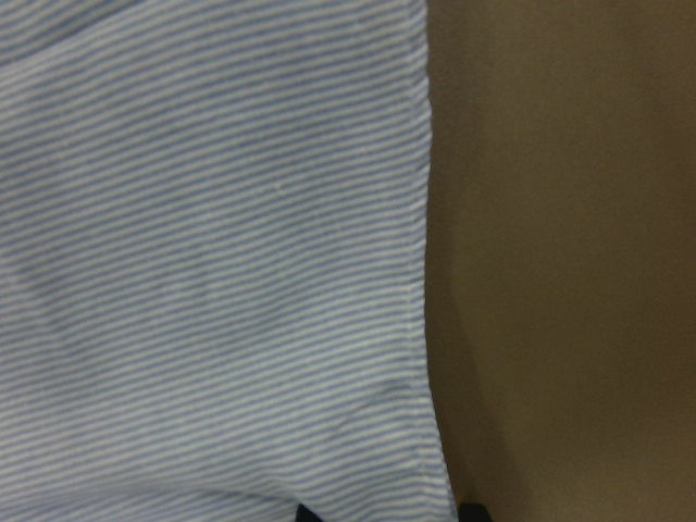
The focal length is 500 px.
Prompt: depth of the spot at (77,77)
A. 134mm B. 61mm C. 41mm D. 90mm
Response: A. 134mm

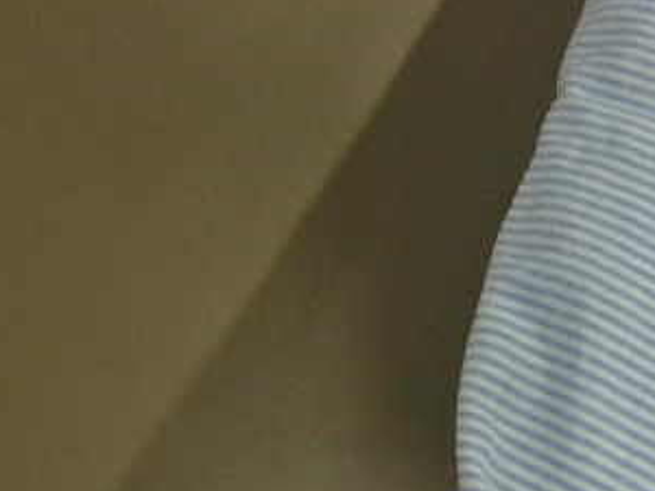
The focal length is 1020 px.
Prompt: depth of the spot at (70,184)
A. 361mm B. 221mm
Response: B. 221mm

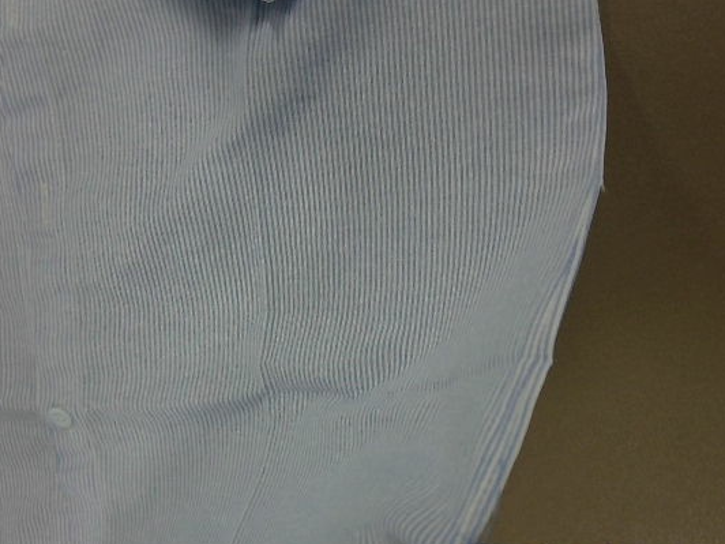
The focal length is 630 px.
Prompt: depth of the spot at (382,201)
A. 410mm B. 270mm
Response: B. 270mm

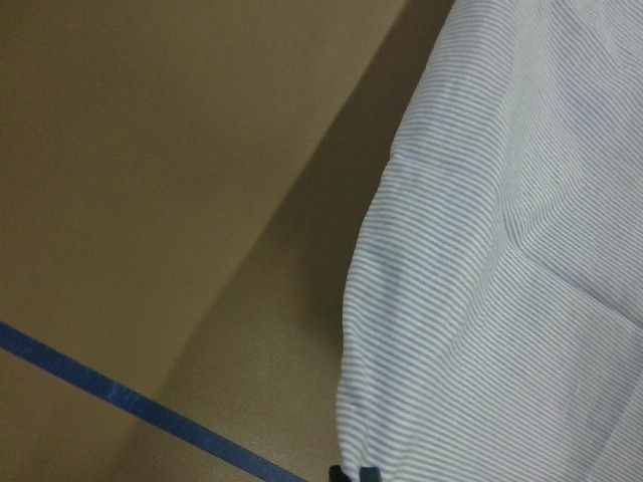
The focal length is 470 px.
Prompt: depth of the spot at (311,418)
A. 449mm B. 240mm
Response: B. 240mm

